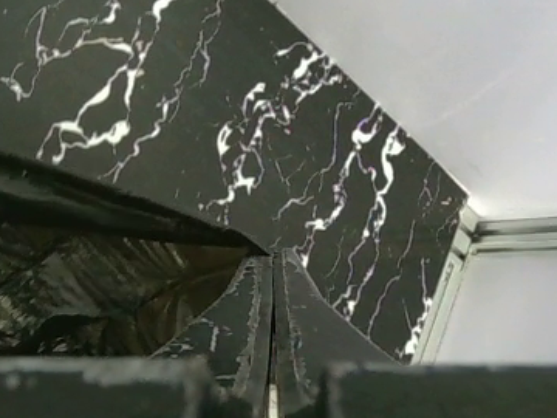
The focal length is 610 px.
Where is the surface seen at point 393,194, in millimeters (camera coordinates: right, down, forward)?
(114, -15, 600)

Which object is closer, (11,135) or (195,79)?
(11,135)

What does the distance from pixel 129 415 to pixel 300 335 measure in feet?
0.194

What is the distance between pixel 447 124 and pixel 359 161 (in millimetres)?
94

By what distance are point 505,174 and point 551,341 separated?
168 mm

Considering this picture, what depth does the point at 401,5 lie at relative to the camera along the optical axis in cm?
47.5

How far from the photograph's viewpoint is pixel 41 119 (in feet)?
1.351

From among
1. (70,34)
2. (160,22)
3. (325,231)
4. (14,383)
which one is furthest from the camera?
(325,231)

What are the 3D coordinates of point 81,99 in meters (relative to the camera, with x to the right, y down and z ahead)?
(-0.141, -0.078, 0.429)

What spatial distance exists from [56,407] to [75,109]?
42.2 centimetres

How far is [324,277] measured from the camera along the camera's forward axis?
54.2 centimetres

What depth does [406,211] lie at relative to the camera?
23.96 inches

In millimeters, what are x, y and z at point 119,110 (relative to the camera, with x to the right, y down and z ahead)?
(-117, -73, 445)

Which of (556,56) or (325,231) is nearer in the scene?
(556,56)

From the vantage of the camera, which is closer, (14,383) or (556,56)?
(14,383)

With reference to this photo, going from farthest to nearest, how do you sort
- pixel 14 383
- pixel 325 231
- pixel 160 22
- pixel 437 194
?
pixel 437 194
pixel 325 231
pixel 160 22
pixel 14 383

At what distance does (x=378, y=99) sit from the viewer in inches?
23.38

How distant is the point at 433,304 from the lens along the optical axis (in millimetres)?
621

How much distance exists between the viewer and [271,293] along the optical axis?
121mm

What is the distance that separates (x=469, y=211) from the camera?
67.7 cm

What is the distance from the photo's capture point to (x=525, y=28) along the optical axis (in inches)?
17.38

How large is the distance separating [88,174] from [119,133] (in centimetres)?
3.8

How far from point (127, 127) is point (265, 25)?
0.163 m
